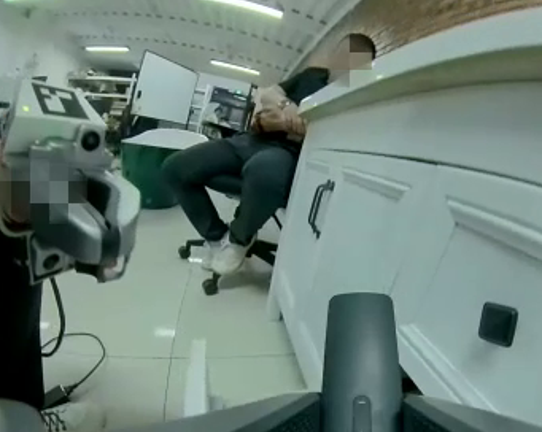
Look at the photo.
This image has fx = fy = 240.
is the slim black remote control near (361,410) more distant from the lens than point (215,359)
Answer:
No
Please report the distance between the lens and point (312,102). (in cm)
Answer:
About 64.3 centimetres
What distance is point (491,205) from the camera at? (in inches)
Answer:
About 5.4 inches
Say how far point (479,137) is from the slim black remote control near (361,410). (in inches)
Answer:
About 9.4 inches
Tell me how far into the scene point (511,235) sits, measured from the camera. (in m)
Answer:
About 0.116 metres
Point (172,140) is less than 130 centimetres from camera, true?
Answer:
No
